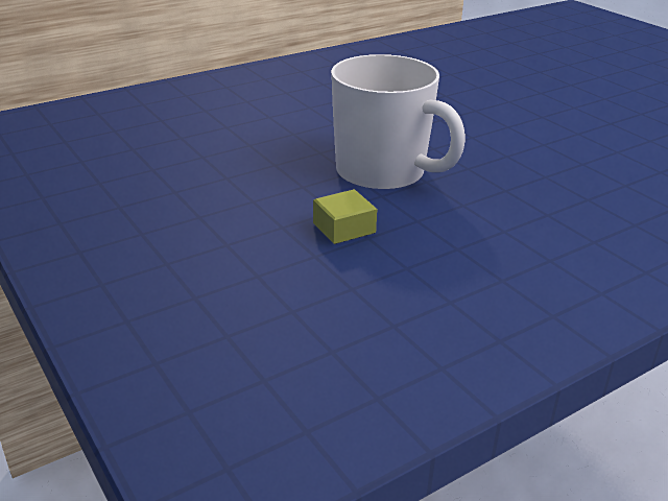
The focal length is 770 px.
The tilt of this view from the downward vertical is 57°.
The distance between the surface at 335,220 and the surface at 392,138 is 9.1 cm.
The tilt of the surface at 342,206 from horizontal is 0°.
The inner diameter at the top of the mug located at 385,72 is 7.5 cm.
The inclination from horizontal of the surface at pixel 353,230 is 90°.
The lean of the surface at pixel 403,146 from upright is 4°.
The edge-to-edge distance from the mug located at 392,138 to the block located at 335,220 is 4.0 cm.
